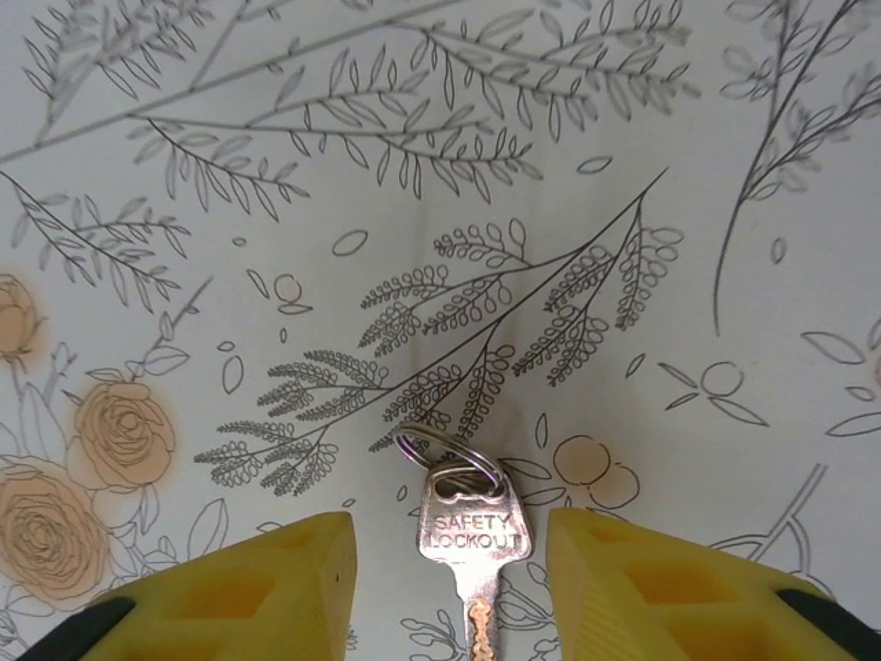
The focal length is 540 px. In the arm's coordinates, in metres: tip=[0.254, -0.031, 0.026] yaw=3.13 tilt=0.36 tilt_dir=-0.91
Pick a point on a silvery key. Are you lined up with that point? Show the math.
Silvery key: pixel (475, 532)
Spot straight below the gripper: (467, 496)
Gap right in the picture ≈ 0.002 m
Gap up in the picture ≈ -0.008 m
Picture right, in the arm's axes = (cos(yaw), sin(yaw)) = (cos(3.13), sin(3.13)) = (-1.000, 0.012)
Picture up, in the arm's axes = (-sin(yaw), cos(yaw)) = (-0.012, -1.000)
Move = gap right * picture right + gap up * picture up = 0.002 * (-1.000, 0.012) + (-0.008) * (-0.012, -1.000) = (-0.002, 0.008) m
New position = tip + move = (0.254, -0.031) + (-0.002, 0.008) = (0.252, -0.023) m
Distance to move = sqrt((-0.002)^2 + 0.008^2) = 0.008 m
Lined up (within 0.02 m)? 0.008 < 0.02, so yes
